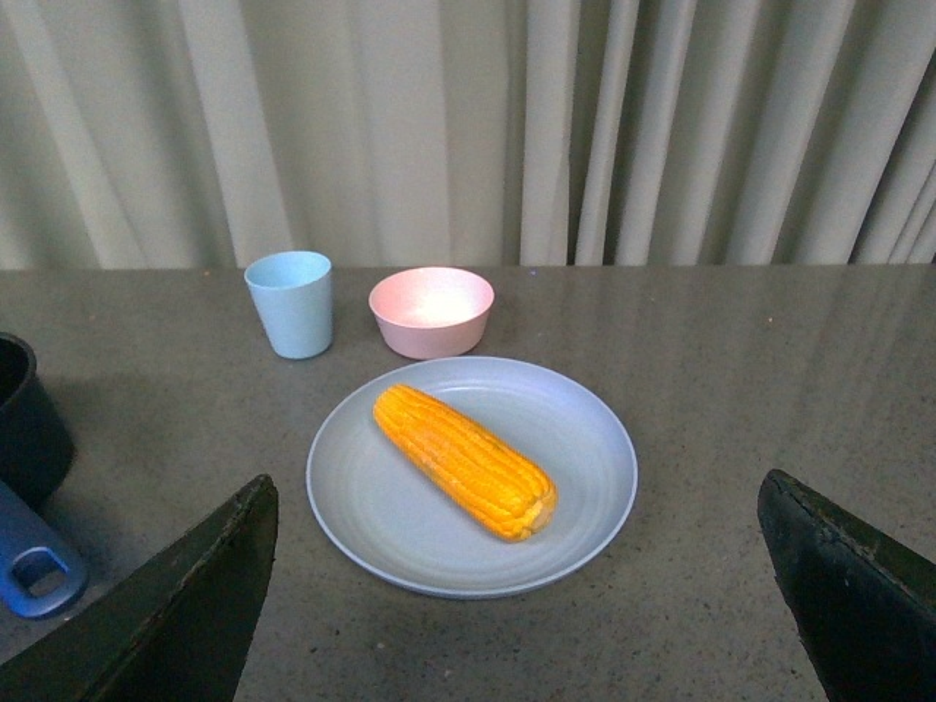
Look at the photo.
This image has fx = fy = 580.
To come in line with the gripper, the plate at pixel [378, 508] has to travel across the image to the right.
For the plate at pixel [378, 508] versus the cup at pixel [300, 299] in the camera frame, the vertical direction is down.
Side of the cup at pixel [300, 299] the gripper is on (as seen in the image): right
